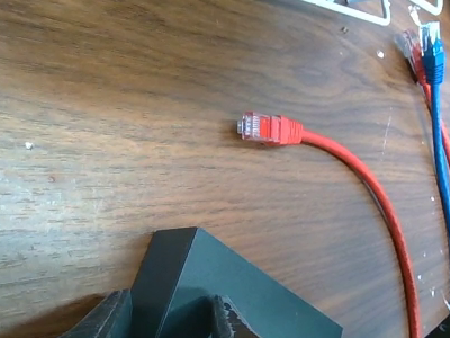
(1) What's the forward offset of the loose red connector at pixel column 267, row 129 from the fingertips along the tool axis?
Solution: around 3.4 in
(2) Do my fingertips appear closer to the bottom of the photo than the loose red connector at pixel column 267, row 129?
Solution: yes
